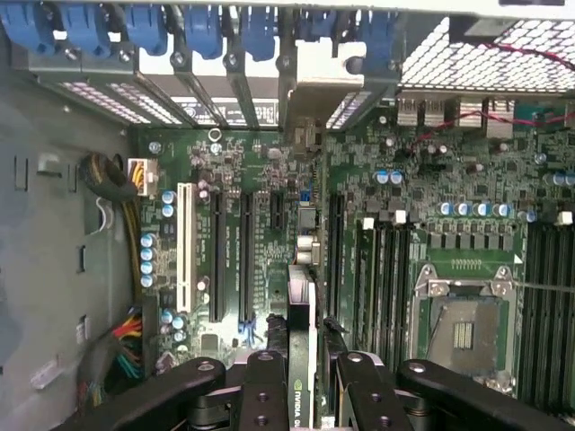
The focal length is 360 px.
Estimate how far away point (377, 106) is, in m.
0.222
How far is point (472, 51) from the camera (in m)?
0.154
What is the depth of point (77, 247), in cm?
18.4
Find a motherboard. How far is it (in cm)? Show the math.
Location: (416, 217)
Opposite edges: (141, 255), (546, 255)
Span in the image = 546 - 141 = 405 px
True span ≈ 28.3 cm
Distance from the camera = focal length × true span / span in the image = 360 × 28.3 / 405 = 25.2 cm
